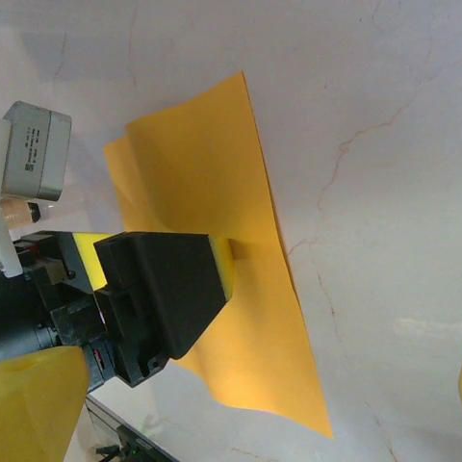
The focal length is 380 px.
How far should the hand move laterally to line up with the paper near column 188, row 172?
5 cm left.
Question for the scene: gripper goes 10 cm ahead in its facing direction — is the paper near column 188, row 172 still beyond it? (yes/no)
Yes.
